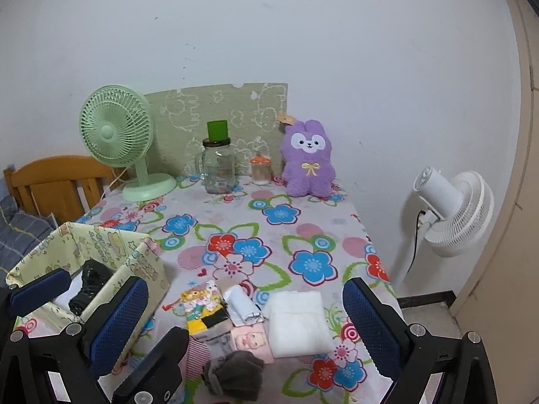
depth order the wooden bed headboard vs the purple plush rabbit - farther ... The wooden bed headboard.
the purple plush rabbit physical width ... 4.7 in.
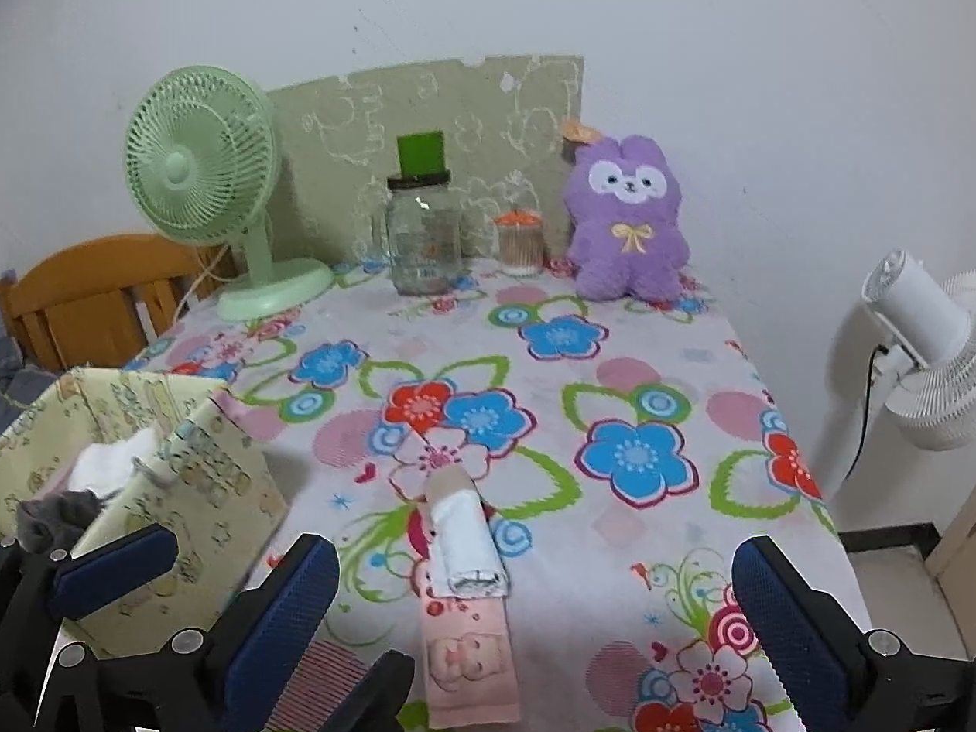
depth order the green desk fan vs the white rolled cloth - farther ... The green desk fan.
